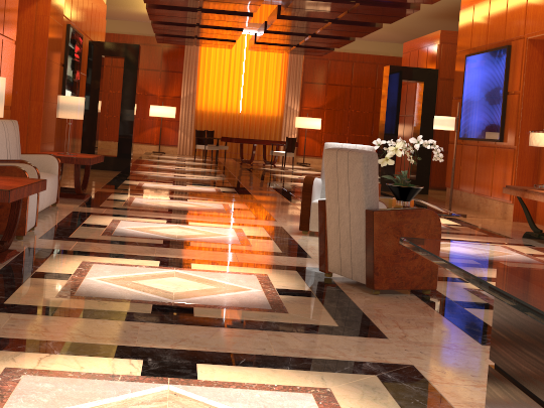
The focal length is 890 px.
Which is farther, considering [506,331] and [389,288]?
[389,288]

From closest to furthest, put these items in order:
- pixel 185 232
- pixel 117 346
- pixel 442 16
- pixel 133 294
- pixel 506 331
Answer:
pixel 506 331 < pixel 117 346 < pixel 133 294 < pixel 185 232 < pixel 442 16

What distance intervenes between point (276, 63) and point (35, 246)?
886 inches

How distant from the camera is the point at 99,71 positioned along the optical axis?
17.1m

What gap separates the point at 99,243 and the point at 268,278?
174 cm

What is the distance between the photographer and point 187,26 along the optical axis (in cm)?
2054

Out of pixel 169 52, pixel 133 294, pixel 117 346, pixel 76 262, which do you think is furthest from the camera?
pixel 169 52

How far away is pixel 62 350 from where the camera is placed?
13.1ft

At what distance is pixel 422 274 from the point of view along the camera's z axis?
6199 millimetres

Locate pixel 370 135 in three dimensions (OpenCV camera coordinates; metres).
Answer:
(3.21, -2.26, 29.43)

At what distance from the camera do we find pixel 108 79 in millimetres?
28421

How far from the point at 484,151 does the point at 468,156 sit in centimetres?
73

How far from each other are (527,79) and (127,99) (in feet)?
25.3

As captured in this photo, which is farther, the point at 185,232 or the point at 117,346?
the point at 185,232

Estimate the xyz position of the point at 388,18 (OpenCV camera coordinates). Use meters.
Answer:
(2.17, -3.46, 16.60)

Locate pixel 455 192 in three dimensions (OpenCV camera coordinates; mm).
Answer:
(3204, -204, 15819)

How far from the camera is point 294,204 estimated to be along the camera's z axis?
1303 centimetres

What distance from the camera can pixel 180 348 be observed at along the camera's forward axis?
423 centimetres

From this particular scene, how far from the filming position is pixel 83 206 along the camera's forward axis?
10253 mm

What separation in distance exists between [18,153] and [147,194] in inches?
125

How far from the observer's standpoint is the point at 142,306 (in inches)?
199

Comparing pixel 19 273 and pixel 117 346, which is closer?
pixel 117 346

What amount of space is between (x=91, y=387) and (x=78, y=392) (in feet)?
0.28
